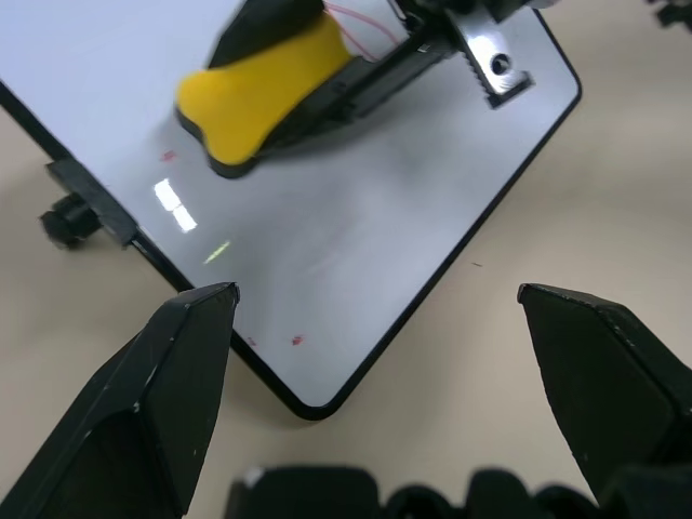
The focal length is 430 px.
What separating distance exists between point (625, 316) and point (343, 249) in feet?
0.38

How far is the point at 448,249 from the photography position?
208mm

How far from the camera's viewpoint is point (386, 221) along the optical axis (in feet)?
0.63

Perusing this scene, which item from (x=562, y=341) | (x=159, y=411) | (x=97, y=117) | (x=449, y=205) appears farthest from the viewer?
(x=449, y=205)

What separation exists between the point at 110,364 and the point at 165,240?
3.59 inches

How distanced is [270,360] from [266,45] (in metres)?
0.11

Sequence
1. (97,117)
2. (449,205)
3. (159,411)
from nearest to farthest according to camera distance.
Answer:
(159,411), (97,117), (449,205)

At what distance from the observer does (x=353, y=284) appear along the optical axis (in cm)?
18.0

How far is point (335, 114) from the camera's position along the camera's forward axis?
0.522 feet

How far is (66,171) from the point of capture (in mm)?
137

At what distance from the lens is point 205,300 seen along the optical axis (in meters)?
0.08

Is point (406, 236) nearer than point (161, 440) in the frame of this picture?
No

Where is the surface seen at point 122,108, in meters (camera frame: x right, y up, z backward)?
(-0.078, 0.054, -0.148)

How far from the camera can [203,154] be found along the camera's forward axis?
160mm

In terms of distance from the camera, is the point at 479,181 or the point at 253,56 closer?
the point at 253,56

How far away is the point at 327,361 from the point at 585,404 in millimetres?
106

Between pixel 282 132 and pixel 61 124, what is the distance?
2.86 inches

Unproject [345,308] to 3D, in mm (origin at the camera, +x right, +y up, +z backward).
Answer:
(0, -20, -177)

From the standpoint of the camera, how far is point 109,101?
0.15 metres

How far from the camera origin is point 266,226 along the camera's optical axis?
6.53 inches

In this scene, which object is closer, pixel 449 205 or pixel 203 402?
pixel 203 402

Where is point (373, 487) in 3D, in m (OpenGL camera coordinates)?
(0.004, -0.031, -0.057)

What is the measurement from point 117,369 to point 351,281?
0.402 ft
